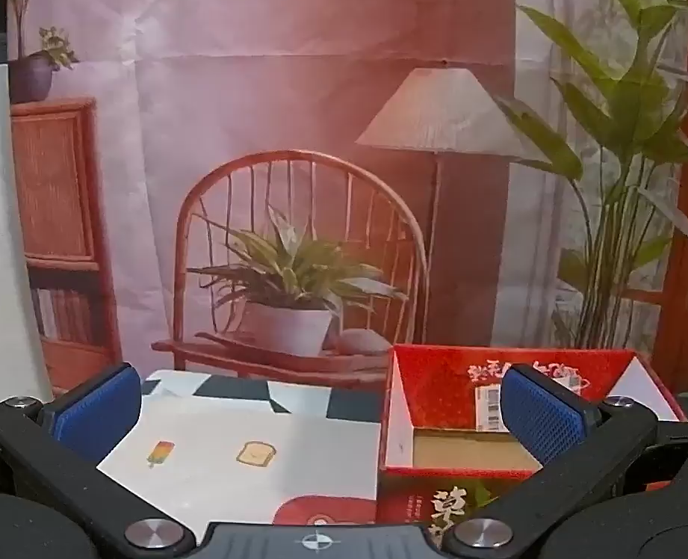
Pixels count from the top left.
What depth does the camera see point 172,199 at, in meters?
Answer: 0.865 m, roughly.
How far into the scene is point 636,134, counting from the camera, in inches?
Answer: It's 28.7 in away.
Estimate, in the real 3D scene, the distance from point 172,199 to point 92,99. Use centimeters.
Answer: 21.9 cm or so.
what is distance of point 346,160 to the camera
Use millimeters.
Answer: Somewhere near 806 mm.
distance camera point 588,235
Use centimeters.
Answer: 79.3 cm, roughly.
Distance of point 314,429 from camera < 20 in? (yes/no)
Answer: no
